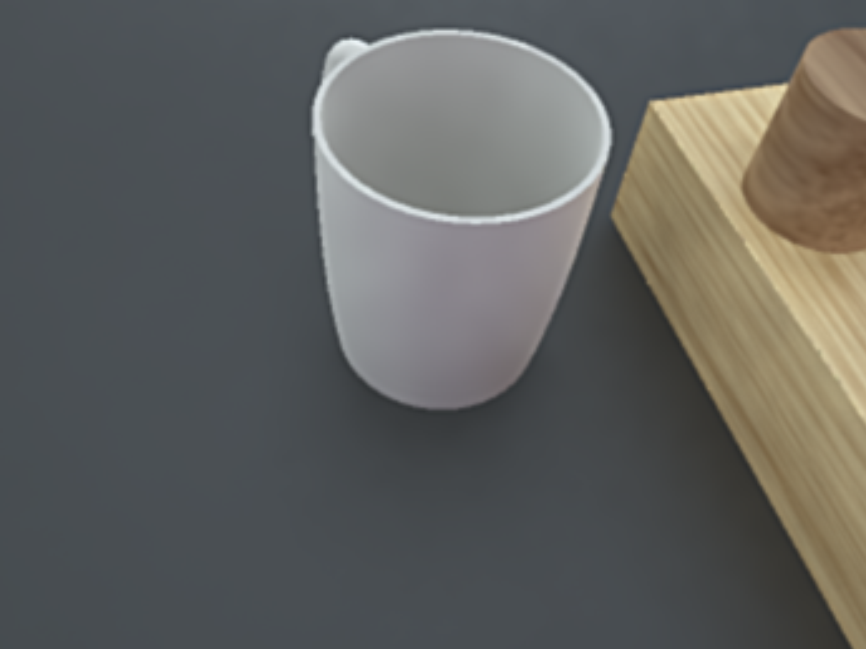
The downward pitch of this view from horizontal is 52 deg.
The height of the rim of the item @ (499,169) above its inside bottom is 9cm.
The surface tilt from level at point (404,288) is 89 deg.
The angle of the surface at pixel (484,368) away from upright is 5 deg.
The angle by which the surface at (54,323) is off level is 0 deg.
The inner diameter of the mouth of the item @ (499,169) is 8cm.
